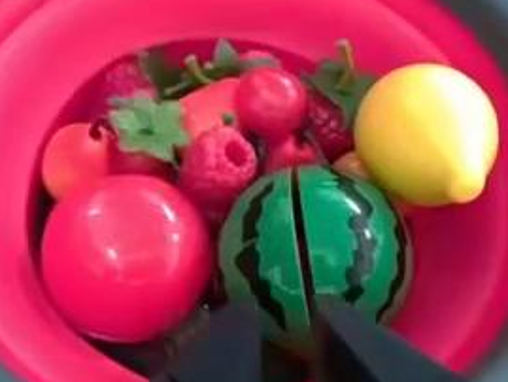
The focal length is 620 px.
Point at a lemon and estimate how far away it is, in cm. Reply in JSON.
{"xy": [427, 135], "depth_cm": 18.2}
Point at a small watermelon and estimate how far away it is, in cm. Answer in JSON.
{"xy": [314, 252], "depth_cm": 16.9}
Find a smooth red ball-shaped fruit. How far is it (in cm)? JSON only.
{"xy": [123, 258], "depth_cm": 18.1}
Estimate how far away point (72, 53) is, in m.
0.218
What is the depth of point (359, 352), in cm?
8.0
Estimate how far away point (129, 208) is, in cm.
18.5
